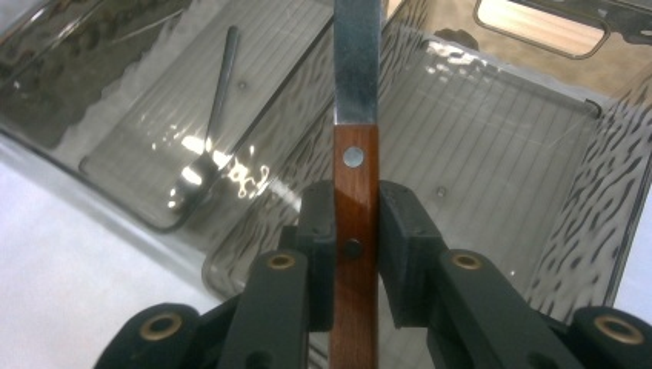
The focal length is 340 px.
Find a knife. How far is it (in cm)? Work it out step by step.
Position in the image: (354, 185)
Edge pixels: (334, 184), (379, 184)
Size in the image = 379 - 334 = 45 px
True size ~ 1.1 cm
Depth = focal length * true size / size in the image = 340 * 1.1 / 45 = 8.3 cm
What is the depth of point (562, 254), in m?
0.192
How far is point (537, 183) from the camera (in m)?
0.236
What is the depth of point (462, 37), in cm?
28.0
